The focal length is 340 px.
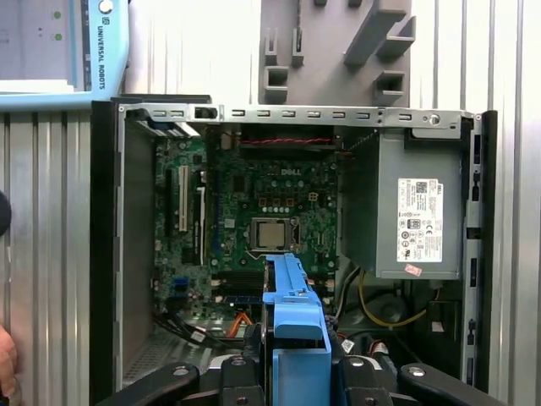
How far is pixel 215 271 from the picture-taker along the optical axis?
448mm

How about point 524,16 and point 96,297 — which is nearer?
point 96,297

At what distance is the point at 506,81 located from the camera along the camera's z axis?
466mm

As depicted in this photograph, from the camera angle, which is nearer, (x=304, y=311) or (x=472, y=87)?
(x=304, y=311)

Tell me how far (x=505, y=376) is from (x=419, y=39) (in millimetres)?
492

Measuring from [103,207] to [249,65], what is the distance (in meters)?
0.282

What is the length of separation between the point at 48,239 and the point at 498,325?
0.645m

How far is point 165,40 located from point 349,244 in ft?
1.214

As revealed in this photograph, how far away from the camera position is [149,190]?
0.430m

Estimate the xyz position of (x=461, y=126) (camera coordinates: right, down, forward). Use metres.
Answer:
(0.173, -0.073, 0.298)

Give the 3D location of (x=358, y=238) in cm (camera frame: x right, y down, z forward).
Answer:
(10.0, 3.4, 37.3)

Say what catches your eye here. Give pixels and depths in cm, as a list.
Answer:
- processor socket (272, 233): 44.5 cm

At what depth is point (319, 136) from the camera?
1.013 feet

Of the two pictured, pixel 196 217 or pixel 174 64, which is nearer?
pixel 196 217

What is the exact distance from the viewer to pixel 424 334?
1.336 feet

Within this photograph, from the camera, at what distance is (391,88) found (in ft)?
1.440

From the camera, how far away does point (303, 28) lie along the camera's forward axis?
0.452m

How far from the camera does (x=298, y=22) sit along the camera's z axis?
0.442 m
